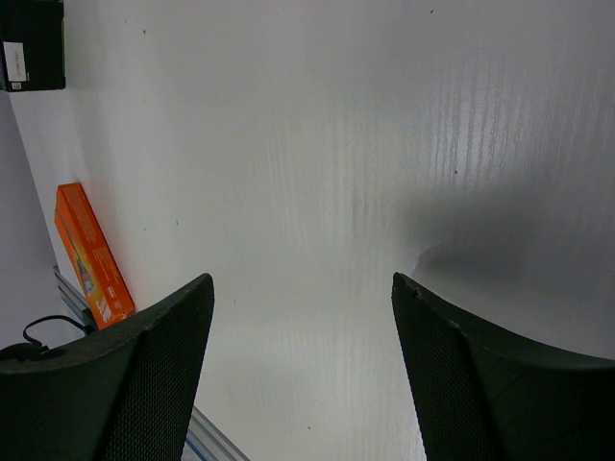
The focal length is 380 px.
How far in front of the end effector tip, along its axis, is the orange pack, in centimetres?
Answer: About 13.8 cm.
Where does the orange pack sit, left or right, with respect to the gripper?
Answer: Left.
